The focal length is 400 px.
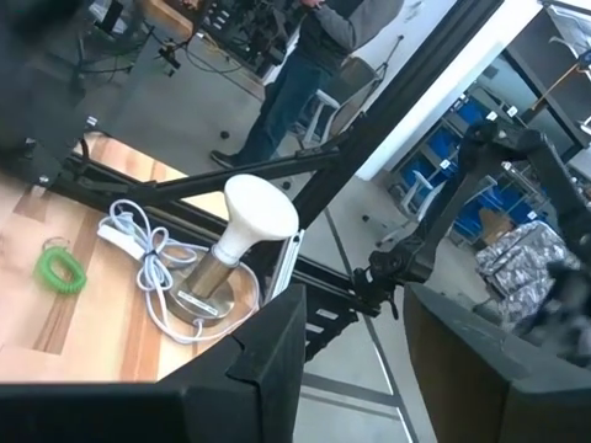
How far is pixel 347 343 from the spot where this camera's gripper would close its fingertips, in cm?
226.7

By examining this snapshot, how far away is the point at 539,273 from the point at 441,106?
236.2 cm

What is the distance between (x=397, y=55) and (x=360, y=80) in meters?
1.161

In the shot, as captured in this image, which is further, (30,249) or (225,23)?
(225,23)

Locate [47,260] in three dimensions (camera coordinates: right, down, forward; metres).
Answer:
(-0.258, 0.041, 0.431)

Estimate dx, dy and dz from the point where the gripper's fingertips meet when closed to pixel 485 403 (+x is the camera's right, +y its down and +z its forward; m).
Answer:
(0.013, 0.010, -0.046)

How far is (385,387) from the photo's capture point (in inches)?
84.64

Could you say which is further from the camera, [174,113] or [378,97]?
[174,113]

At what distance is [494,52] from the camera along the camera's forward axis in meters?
4.231

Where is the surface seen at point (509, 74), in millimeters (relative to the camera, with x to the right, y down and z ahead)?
(2525, -1737, 4529)

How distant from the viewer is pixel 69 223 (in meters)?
0.490

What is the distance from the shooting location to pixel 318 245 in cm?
297.3

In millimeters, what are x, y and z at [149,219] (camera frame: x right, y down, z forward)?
(-194, -2, 549)

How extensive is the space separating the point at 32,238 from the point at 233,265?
0.215 m

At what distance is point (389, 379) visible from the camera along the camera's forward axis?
7.270 ft

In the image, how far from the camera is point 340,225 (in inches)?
137.36

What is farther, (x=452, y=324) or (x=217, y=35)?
(x=217, y=35)

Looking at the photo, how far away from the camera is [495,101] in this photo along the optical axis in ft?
15.206

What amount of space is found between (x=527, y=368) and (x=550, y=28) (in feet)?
18.394

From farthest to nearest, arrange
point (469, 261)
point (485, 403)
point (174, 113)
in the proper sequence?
1. point (469, 261)
2. point (174, 113)
3. point (485, 403)

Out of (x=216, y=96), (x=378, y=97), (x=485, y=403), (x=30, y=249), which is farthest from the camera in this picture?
(x=216, y=96)

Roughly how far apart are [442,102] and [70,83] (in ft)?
15.200

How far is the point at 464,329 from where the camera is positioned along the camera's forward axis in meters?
0.074

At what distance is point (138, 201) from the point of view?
532 millimetres

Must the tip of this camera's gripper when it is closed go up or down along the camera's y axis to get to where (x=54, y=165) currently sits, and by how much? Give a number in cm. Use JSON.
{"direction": "up", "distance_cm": 8.8}

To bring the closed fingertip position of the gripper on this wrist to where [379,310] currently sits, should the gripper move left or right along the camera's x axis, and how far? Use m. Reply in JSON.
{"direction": "right", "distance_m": 0.150}

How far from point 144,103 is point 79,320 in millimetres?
2694
